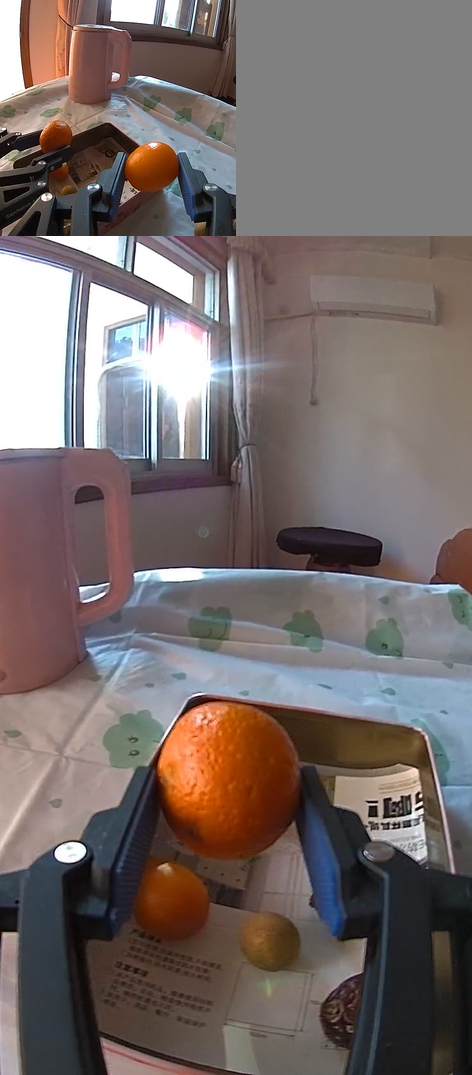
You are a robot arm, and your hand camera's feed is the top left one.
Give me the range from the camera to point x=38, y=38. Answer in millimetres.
Roughly 861 mm.
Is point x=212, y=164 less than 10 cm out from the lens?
No.
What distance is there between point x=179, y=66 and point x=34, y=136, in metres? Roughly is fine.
approx 1.70 m
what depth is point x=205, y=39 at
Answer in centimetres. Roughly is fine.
The depth is 163 cm.
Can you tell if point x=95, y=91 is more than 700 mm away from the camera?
No.
